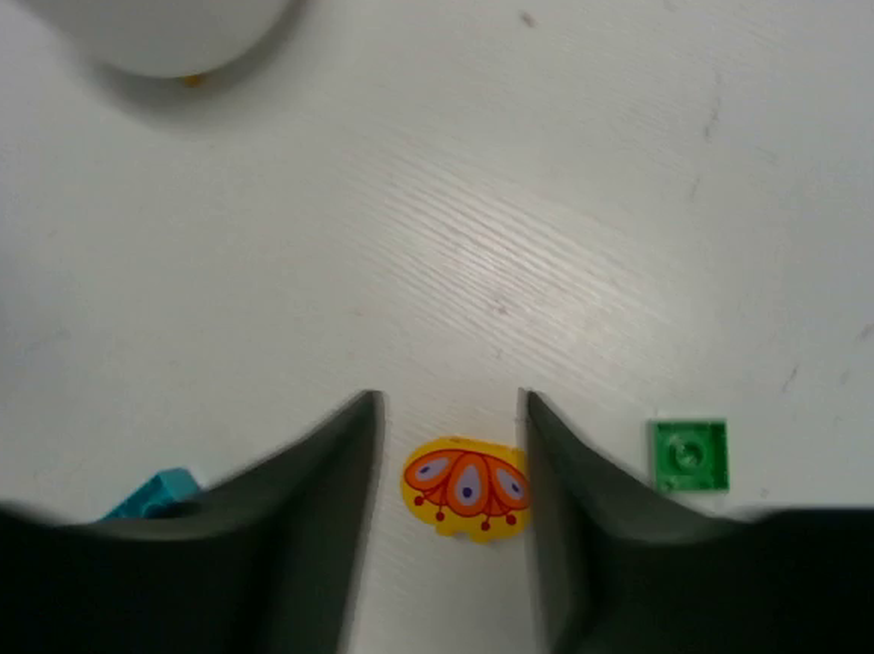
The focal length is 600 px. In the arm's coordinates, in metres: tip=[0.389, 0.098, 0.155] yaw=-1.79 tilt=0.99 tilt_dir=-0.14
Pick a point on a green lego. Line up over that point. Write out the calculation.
Green lego: pixel (689, 447)
Going straight down, the gripper lands at: (499, 399)
Gap right in the picture: about 0.089 m
Gap up in the picture: about -0.021 m
Picture right, in the arm's axes = (cos(yaw), sin(yaw)) = (cos(-1.79), sin(-1.79)) = (-0.217, -0.976)
Picture up, in the arm's axes = (-sin(yaw), cos(yaw)) = (0.976, -0.217)
Move = gap right * picture right + gap up * picture up = 0.089 * (-0.217, -0.976) + (-0.021) * (0.976, -0.217) = (-0.040, -0.082) m
New position = tip + move = (0.389, 0.098) + (-0.040, -0.082) = (0.349, 0.016) m
Length of the move = sqrt((-0.040)^2 + (-0.082)^2) = 0.091 m
Lined up before moving (within 0.02 m)? 0.091 >= 0.02, so no
